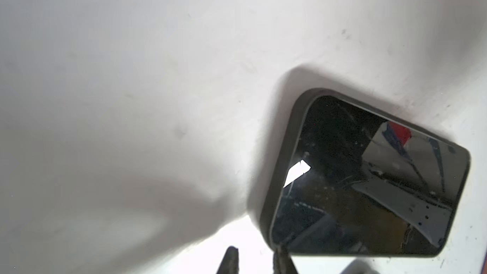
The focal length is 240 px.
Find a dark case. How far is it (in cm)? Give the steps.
Location: (279, 164)
Endpoints: (340, 256), (390, 114)
Size in pixels = sqrt((390 - 340)^2 + (256 - 114)^2) = 151 px
Actual size: about 7.5 cm
Distance from the camera = focal length * actual size / size in pixels = 240 * 7.5 / 151 = 11.9 cm
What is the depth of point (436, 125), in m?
0.15
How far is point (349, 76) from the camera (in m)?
0.12
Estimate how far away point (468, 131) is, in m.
0.17
